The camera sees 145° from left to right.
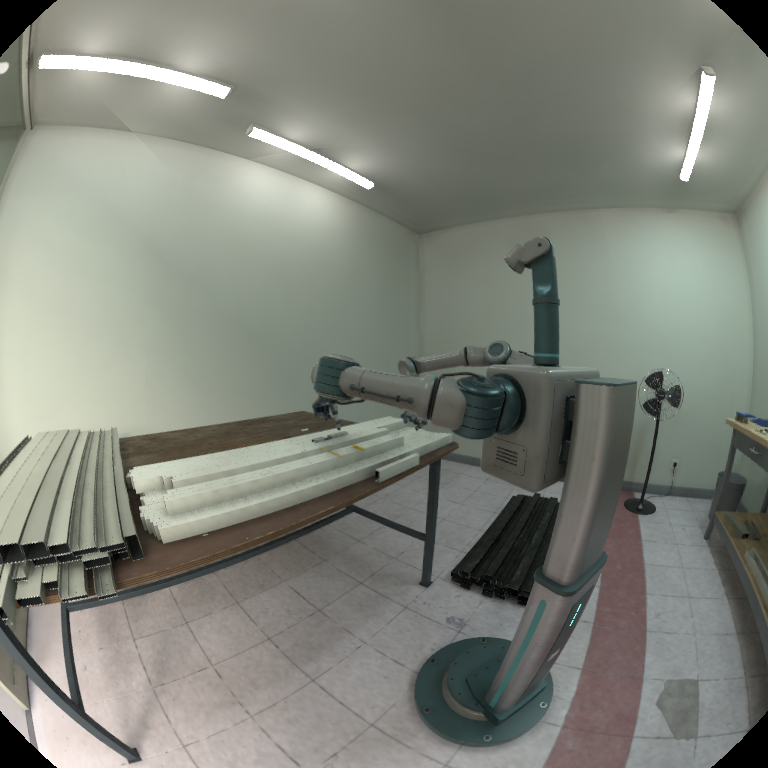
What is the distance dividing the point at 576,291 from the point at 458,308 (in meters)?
1.31

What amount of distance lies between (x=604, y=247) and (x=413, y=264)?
2.16 m

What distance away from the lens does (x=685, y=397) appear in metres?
1.78

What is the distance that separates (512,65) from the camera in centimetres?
81.7

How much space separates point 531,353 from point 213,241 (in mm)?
2909

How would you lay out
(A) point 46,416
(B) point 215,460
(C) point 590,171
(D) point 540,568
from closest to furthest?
(D) point 540,568
(B) point 215,460
(A) point 46,416
(C) point 590,171

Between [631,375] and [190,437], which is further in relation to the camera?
[631,375]

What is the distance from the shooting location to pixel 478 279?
3061 mm

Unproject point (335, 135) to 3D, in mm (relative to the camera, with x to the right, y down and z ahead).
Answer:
(-328, -1683, 1559)

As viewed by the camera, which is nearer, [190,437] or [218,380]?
[190,437]

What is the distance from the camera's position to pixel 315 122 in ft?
4.59

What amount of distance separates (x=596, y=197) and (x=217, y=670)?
13.372 feet

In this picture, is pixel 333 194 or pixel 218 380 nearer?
pixel 218 380

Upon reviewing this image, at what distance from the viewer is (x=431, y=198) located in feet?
8.23

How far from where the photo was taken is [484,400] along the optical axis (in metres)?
0.49

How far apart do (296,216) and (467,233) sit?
1.93m

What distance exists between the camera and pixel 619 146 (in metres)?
1.17

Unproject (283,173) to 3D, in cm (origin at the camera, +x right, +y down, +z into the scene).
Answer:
(-81.6, -171.0, 196.5)

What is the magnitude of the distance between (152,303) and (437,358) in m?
1.65

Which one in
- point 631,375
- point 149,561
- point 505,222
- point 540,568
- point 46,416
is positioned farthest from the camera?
point 505,222

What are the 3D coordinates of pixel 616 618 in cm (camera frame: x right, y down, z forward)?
(114.8, 115.8, 85.9)

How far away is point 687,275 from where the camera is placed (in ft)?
5.39

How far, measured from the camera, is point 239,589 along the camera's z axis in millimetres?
1249
